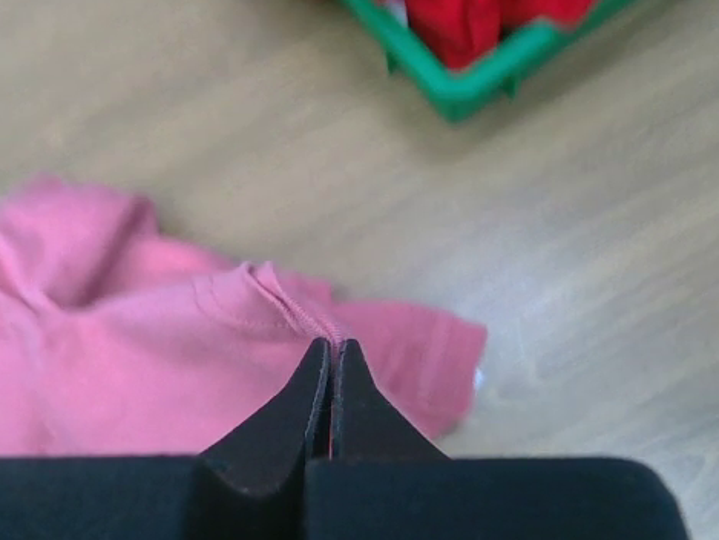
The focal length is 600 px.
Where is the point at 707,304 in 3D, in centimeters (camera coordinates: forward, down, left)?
(32.0, 1.9, -18.7)

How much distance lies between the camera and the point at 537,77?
14.48 inches

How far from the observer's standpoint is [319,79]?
386 millimetres

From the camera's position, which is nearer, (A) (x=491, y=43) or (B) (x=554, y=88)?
(A) (x=491, y=43)

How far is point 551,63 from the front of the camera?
36.9cm

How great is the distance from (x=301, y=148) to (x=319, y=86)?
0.144ft

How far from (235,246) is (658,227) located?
9.57 inches

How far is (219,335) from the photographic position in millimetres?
278

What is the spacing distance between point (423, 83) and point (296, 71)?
109mm

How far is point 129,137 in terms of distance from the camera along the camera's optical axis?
0.39 metres

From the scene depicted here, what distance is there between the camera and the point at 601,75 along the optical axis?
0.36m

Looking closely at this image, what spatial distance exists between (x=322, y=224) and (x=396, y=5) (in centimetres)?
12.7

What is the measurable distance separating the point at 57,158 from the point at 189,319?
192 millimetres

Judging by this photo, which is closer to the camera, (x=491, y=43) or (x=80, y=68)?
(x=491, y=43)

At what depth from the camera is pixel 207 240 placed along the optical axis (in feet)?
1.20

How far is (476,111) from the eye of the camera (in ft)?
1.20

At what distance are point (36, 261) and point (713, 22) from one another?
41.4cm

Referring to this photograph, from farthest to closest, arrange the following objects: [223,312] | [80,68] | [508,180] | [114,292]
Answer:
1. [80,68]
2. [508,180]
3. [114,292]
4. [223,312]

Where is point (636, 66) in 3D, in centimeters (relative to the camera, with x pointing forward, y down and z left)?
(36.2, -12.3, -16.8)

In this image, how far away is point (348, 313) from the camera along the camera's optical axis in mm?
330

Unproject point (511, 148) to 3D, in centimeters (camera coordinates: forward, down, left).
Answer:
(35.8, -7.2, -9.0)

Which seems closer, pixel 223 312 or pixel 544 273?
pixel 223 312

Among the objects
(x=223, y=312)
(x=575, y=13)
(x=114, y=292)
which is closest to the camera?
(x=223, y=312)
